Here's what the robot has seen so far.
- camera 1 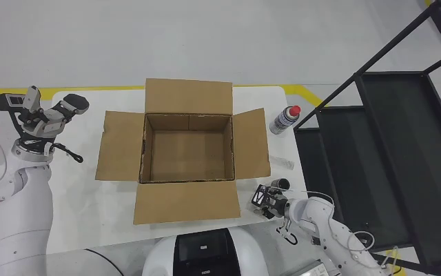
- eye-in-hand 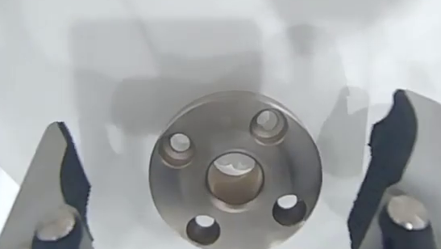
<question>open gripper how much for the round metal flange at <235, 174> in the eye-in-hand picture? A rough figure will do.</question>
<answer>5 cm</answer>
